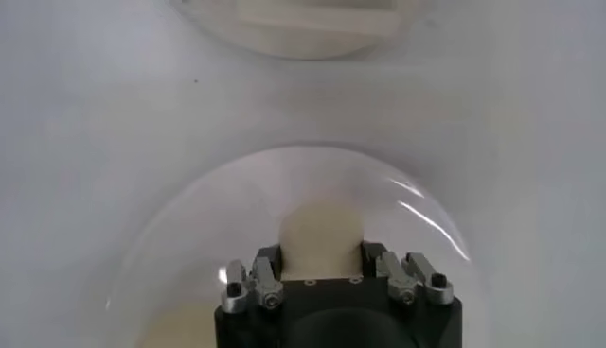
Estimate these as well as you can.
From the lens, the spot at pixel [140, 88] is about 240 millimetres away.
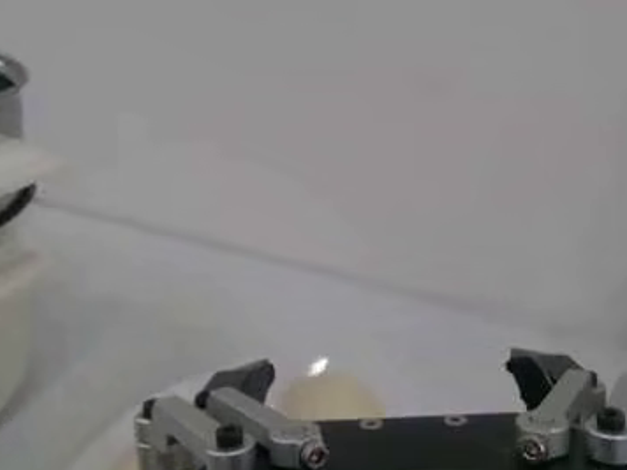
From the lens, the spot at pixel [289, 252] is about 668 millimetres away.
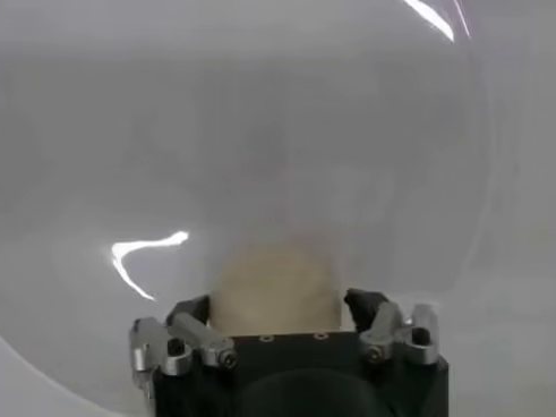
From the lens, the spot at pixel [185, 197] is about 200 millimetres away.
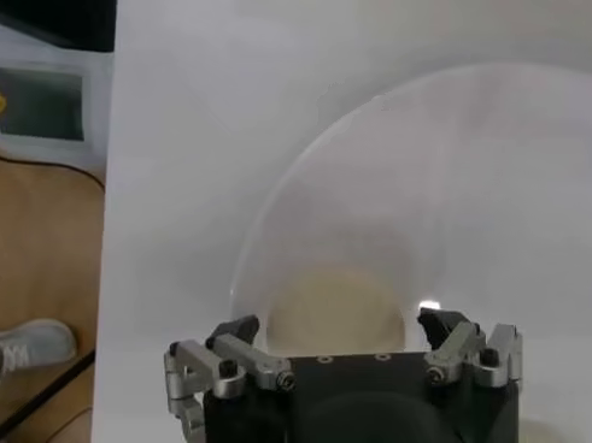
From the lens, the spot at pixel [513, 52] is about 221 millimetres away.
